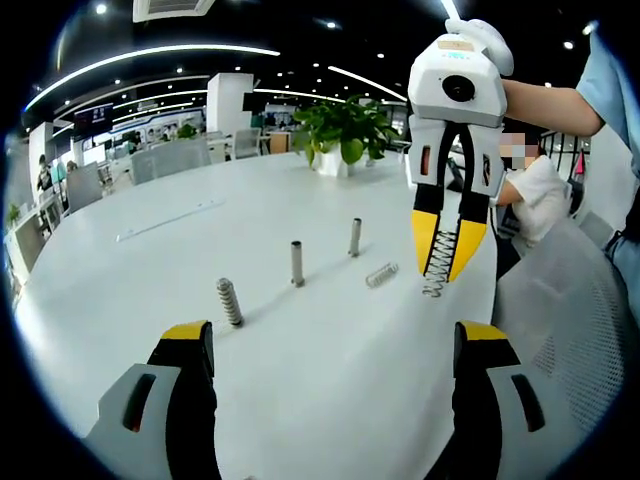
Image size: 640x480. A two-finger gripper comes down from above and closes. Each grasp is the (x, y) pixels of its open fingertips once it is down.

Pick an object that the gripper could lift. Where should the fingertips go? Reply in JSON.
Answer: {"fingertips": [[213, 323], [246, 288]]}

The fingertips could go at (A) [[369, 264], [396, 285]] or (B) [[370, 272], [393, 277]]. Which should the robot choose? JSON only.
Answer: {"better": "A", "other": "slips"}

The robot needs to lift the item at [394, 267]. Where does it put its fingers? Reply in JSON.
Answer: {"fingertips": [[373, 268], [391, 281]]}

